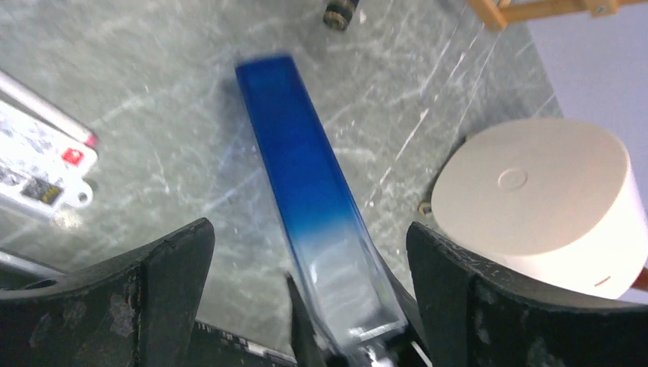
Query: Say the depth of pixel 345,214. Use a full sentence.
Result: From the viewpoint of this photo, pixel 345,214 is 24.8 centimetres away.
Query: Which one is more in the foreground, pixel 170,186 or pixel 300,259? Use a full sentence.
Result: Comparing pixel 170,186 with pixel 300,259, the nearer to the camera is pixel 300,259.
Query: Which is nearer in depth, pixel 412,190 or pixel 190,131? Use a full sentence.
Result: In this photo, of pixel 412,190 and pixel 190,131, the one closer to the camera is pixel 190,131.
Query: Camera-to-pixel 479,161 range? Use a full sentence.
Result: The estimated depth of pixel 479,161 from the camera is 50.8 centimetres.
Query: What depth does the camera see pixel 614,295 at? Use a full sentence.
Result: Looking through the camera, pixel 614,295 is about 43.0 centimetres away.
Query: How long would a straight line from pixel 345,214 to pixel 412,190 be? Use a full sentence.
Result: Pixel 345,214 and pixel 412,190 are 32.3 centimetres apart.
